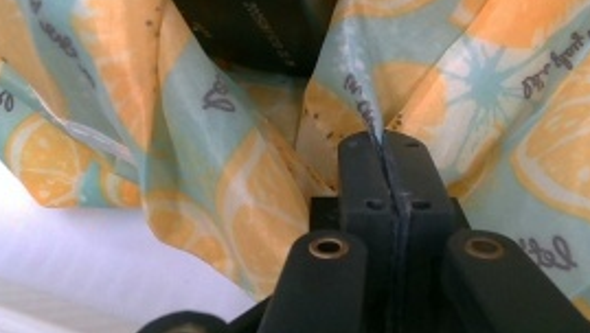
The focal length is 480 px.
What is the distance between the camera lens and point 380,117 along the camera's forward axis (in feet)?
0.338

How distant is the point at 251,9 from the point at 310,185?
3.8 centimetres

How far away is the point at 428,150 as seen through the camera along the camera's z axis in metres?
0.102

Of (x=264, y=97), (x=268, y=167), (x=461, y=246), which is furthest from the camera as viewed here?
(x=264, y=97)

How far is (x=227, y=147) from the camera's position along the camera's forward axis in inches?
3.49

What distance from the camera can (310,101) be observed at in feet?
0.353

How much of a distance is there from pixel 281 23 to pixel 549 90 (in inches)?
2.42

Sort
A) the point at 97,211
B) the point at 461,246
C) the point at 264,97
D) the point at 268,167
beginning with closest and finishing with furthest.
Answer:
the point at 461,246 < the point at 268,167 < the point at 264,97 < the point at 97,211

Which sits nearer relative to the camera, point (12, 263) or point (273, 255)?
point (273, 255)

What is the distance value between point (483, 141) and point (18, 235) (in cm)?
13.9

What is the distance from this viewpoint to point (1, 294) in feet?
0.421

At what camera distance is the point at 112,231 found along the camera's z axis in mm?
144

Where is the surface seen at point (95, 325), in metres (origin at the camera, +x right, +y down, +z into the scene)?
(-0.043, 0.034, 0.106)

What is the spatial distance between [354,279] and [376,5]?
2.42 inches

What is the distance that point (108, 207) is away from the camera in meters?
0.141

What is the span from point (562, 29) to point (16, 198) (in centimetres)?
16.2

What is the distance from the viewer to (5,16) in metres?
0.105

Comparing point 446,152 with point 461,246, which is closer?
point 461,246

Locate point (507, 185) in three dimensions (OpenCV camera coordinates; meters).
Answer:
(0.046, 0.004, 0.100)

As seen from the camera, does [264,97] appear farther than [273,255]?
Yes

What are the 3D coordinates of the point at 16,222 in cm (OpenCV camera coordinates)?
(-8.6, 1.7, 15.4)

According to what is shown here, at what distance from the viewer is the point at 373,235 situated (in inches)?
3.05

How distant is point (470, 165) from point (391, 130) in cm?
1.9
